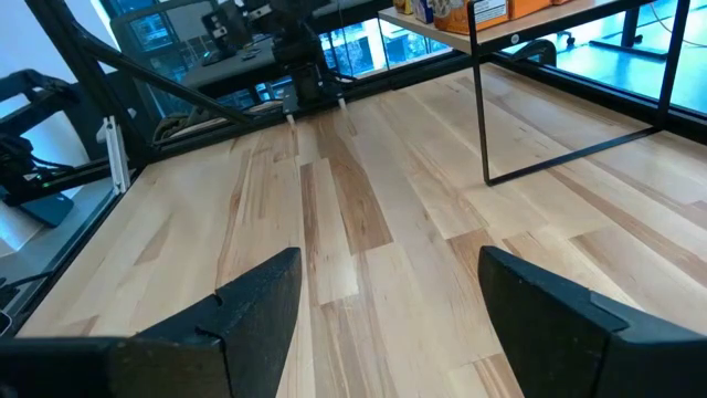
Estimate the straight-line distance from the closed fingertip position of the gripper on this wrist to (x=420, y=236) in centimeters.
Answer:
24.1

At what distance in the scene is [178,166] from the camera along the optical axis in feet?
2.195

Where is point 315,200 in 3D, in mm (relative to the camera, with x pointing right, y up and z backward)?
(-56, -1, -447)

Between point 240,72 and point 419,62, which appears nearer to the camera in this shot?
point 419,62

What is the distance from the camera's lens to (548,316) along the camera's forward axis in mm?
72

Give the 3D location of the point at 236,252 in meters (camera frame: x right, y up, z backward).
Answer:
(-0.137, -0.058, -0.396)

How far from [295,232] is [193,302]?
0.401ft

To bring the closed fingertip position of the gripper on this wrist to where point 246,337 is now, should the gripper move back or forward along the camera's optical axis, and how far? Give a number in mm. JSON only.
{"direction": "back", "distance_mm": 41}

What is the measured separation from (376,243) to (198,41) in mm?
1696

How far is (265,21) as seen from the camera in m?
0.513

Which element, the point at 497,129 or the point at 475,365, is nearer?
the point at 475,365

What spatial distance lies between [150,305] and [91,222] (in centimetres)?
28.5

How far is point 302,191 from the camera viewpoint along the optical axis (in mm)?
474

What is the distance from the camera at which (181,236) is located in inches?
17.94

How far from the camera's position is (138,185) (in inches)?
25.18

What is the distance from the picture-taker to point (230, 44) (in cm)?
50.2

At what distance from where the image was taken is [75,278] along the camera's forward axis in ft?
1.430

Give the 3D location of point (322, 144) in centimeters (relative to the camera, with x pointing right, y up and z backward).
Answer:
(-6.2, 9.1, -58.6)

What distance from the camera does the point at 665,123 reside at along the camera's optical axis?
385mm

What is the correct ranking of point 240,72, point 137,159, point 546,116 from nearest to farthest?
point 546,116
point 137,159
point 240,72

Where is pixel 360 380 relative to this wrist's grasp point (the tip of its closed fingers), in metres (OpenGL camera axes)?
(-0.010, -0.103, -0.131)

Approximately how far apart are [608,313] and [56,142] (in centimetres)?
392.4

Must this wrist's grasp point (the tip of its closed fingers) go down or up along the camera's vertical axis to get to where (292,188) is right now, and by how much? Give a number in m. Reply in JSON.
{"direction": "up", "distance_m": 0.034}

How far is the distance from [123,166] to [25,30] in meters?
3.117

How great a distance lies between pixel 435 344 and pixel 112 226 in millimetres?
511

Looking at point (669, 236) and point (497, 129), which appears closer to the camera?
point (669, 236)

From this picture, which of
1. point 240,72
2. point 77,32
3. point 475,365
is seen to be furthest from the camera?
point 240,72
